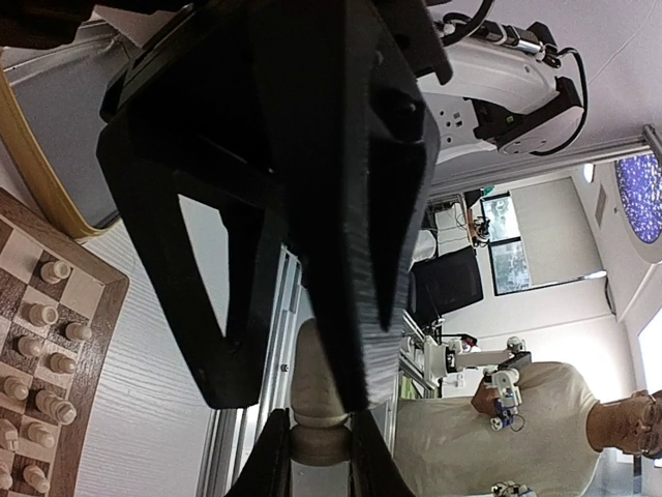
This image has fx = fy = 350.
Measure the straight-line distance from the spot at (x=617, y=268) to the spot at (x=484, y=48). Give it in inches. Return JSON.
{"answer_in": 189.0}
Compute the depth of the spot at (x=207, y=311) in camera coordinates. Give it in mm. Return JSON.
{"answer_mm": 81}
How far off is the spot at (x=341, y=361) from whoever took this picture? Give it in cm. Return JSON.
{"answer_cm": 5.7}
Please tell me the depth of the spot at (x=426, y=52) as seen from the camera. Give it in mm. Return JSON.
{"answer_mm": 88}
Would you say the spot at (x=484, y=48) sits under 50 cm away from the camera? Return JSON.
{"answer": true}
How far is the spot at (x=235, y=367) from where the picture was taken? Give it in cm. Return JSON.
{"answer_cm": 8.3}
